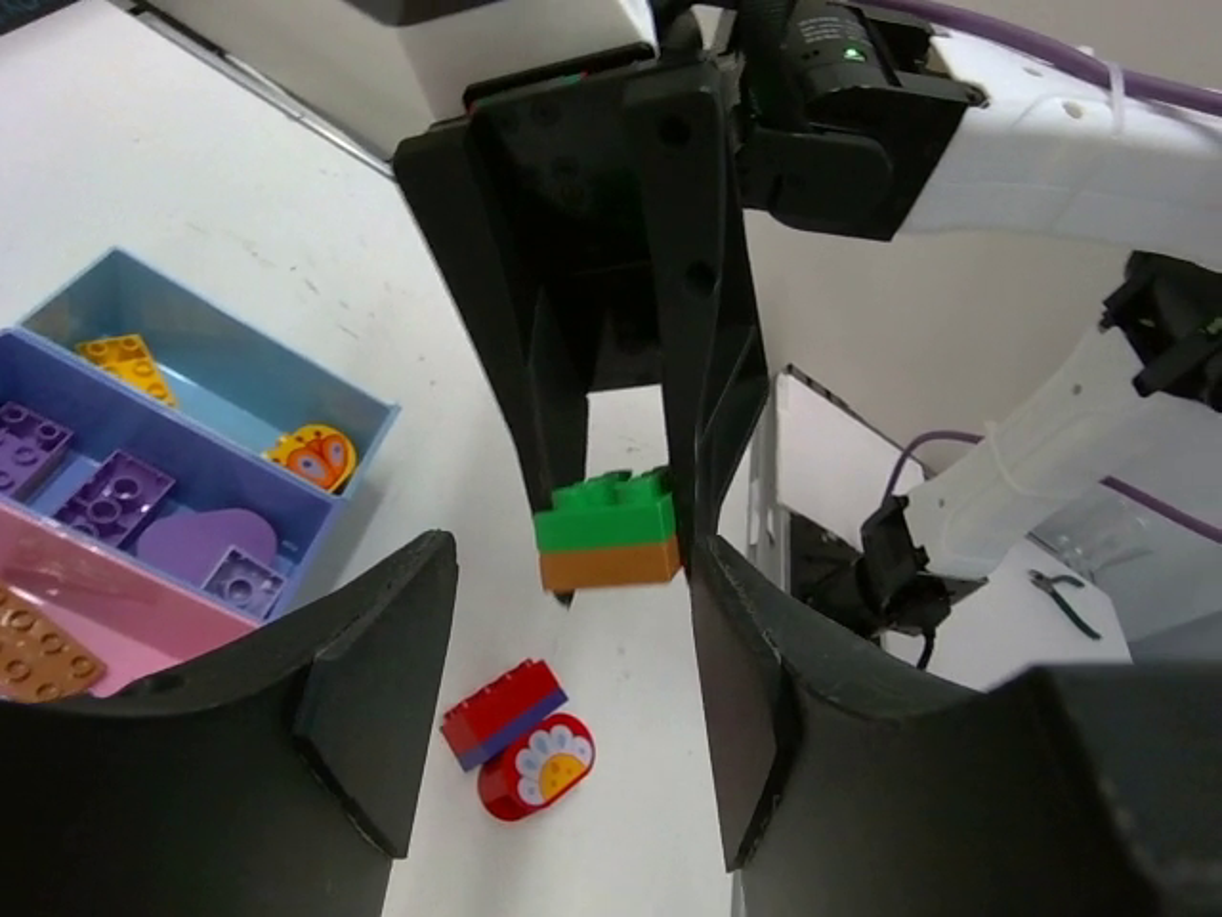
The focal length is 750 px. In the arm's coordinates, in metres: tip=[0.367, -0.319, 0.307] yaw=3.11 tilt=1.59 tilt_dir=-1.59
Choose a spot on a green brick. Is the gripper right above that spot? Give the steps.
Green brick: pixel (613, 511)
Going straight down, the gripper lands at: (252, 856)
Error right in the image ≈ 0.017 m
Error up in the image ≈ 0.024 m
Image right, in the arm's axes = (cos(yaw), sin(yaw)) = (cos(3.11), sin(3.11)) = (-1.000, 0.032)
Image up, in the arm's axes = (-sin(yaw), cos(yaw)) = (-0.032, -1.000)
Move = error right × image right + error up × image up = 0.017 × (-1.000, 0.032) + 0.024 × (-0.032, -1.000) = (-0.018, -0.023) m
New position = tip + move = (0.367, -0.319) + (-0.018, -0.023) = (0.349, -0.342) m
Distance to move = √((-0.018)² + (-0.023)²) = 0.029 m
Lined up (within 0.02 m)? 0.029 ≥ 0.02, so no
